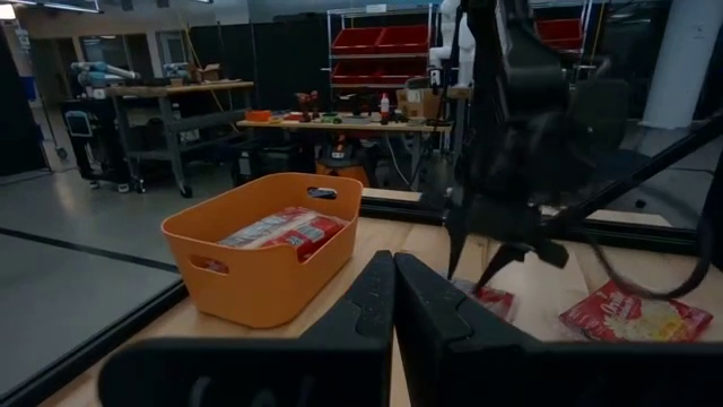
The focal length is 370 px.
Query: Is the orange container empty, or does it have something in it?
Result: It has some packaged items inside.
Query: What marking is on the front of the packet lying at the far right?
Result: White lettering and a food picture
Query: Tell me the distance from the viewpoint to the point at (x=73, y=55). A rough figure will do.
Result: Its depth is about 4.9 m.
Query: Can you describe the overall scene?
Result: A robot gripper looks out over a light wooden surface with an orange basket and some red packets, and a dark robot arm reaches down toward one of them. Behind it is a workshop with workbenches, robot arms and a rack of red bins.
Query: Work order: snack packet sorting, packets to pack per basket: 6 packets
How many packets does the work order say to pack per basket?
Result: 6 packets
